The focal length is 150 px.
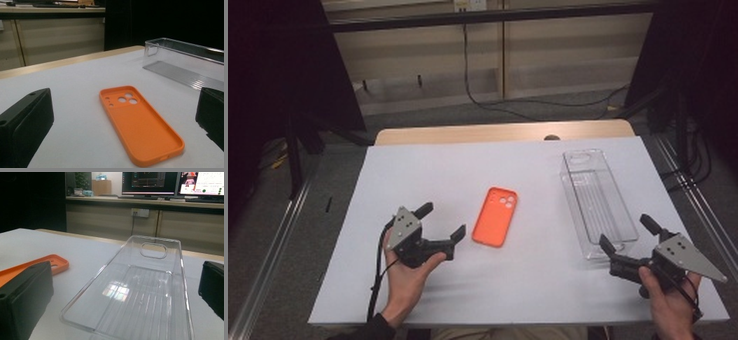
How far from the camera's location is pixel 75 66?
0.411m

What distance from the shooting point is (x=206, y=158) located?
0.190 meters

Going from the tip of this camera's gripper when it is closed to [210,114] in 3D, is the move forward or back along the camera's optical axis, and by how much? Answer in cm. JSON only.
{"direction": "back", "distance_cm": 3.4}

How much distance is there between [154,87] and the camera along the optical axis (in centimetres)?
34.0

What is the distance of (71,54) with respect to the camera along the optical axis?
5.458 feet

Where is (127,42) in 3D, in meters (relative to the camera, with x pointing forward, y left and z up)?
(1.533, -0.151, 0.419)

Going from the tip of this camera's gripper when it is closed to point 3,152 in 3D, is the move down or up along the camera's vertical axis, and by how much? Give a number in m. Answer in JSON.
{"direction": "down", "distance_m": 0.018}

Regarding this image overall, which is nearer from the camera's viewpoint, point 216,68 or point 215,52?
point 216,68

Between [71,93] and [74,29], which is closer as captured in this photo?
[71,93]

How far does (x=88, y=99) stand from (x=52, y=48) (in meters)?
1.382

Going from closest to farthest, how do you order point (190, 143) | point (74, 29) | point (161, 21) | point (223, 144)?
point (223, 144), point (190, 143), point (161, 21), point (74, 29)

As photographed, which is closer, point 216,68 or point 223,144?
point 223,144

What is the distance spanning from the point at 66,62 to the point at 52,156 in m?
0.353

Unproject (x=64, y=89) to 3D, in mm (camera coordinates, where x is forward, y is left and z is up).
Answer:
(309, 97, -11)

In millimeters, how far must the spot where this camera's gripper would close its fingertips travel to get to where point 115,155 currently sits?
107

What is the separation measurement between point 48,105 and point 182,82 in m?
0.344

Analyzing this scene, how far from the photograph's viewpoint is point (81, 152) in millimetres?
185

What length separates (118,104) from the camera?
0.891 feet

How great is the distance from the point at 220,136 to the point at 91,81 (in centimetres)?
28.9

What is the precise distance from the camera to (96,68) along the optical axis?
408 millimetres

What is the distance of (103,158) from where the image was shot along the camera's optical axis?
180 millimetres

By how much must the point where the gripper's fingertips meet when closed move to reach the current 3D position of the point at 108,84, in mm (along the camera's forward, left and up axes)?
(222, 16, 5)

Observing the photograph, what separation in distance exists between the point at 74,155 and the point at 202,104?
6.07 inches

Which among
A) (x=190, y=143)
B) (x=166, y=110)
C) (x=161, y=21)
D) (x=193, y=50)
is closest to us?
(x=190, y=143)

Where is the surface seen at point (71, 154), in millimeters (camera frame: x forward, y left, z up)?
(182, 49, -85)

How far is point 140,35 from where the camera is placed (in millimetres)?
1396

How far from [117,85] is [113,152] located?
0.168m
